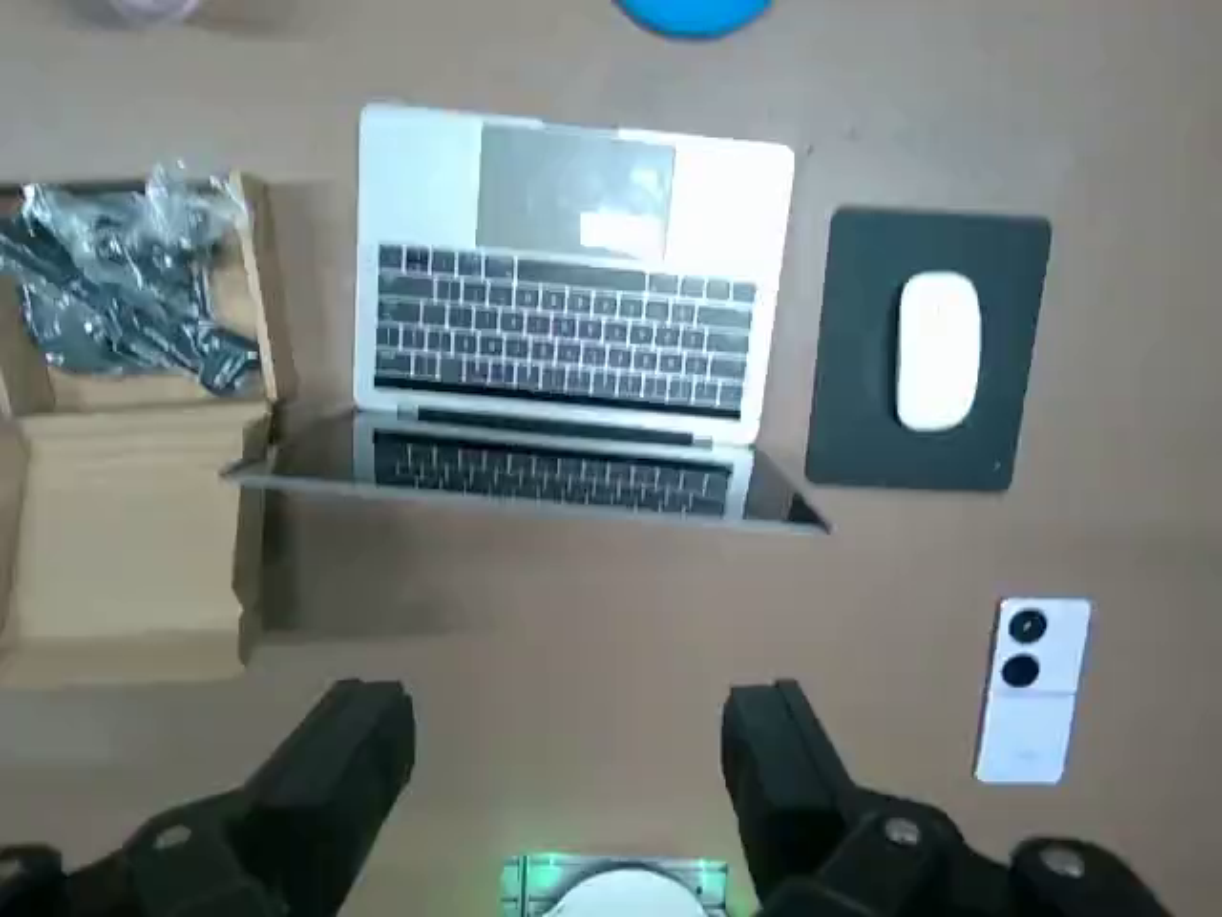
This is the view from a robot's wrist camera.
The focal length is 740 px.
Do you know how wide the white mouse at (936, 346) is?
[A] 21 centimeters
[B] 11 centimeters
[C] 6 centimeters
C
how long the white mouse at (936, 346) in real life
[A] 20 centimeters
[B] 7 centimeters
[C] 12 centimeters
C
